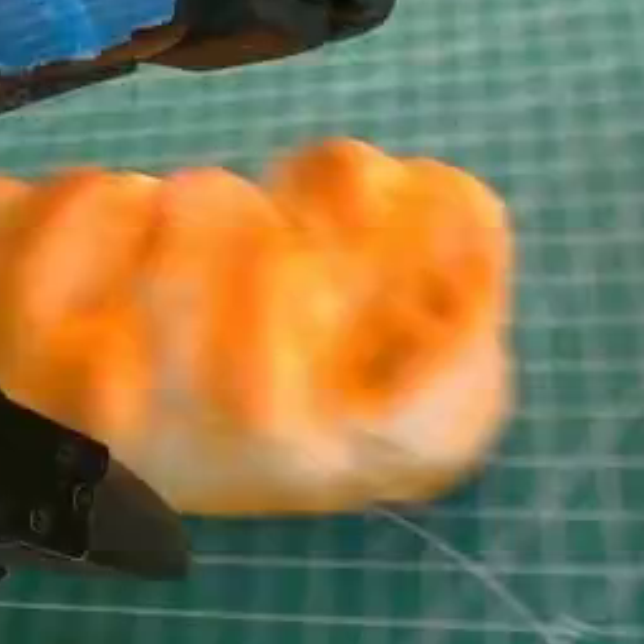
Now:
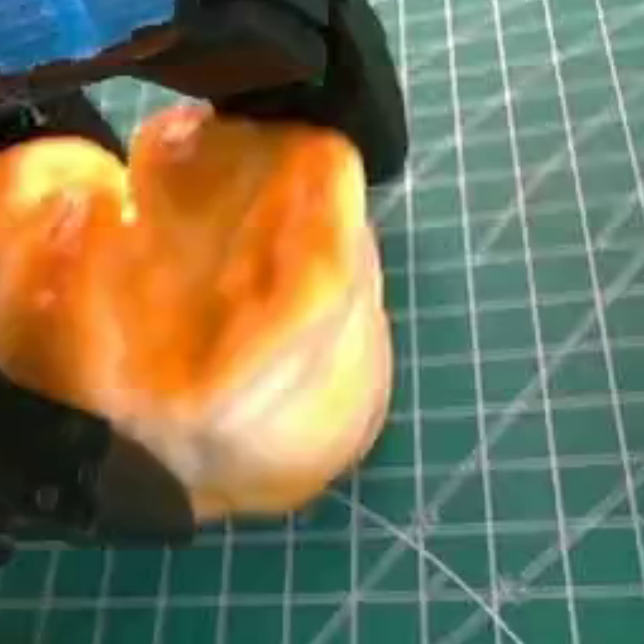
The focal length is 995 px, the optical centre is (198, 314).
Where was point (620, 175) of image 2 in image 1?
out of view
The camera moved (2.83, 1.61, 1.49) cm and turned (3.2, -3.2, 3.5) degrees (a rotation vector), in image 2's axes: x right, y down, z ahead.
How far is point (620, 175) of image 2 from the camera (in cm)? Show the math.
Match in image 1: out of view, so can't triangulate
Depth ≈ 16.6 cm
